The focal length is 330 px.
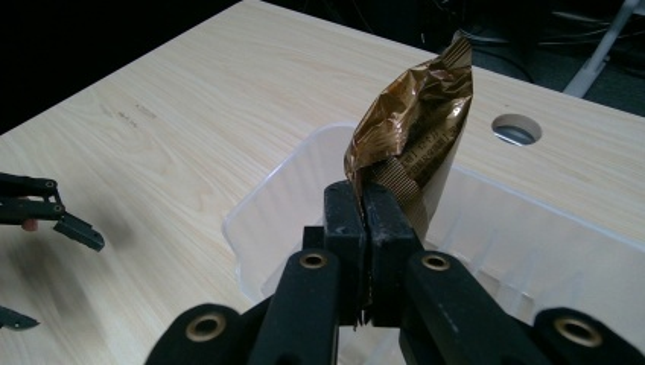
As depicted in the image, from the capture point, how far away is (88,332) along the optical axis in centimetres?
28.0

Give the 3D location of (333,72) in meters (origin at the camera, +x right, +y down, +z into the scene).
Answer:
(0.016, -0.151, 0.454)

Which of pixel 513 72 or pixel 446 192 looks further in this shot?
pixel 513 72

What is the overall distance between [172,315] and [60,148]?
0.318 m

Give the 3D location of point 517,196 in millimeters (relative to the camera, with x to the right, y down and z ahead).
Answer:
(123, 9, 207)

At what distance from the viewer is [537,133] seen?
0.354 meters

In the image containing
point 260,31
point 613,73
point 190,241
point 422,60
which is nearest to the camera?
point 190,241

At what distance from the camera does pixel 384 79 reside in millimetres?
429

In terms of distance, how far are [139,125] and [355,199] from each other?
44.1 centimetres

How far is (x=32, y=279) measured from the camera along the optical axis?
1.049 ft

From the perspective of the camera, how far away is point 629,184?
295 mm

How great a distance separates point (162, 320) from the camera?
0.910 ft

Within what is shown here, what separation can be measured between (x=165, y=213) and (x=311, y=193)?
0.169 m

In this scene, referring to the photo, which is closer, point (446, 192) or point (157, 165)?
point (446, 192)

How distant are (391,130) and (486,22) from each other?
1635mm

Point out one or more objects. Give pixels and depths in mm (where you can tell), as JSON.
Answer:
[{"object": "clear plastic bin", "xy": [262, 209]}, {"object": "shiny brown-gold snack packet", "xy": [414, 126], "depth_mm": 102}]

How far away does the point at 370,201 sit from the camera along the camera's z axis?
0.093m

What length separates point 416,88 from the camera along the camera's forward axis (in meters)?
0.098
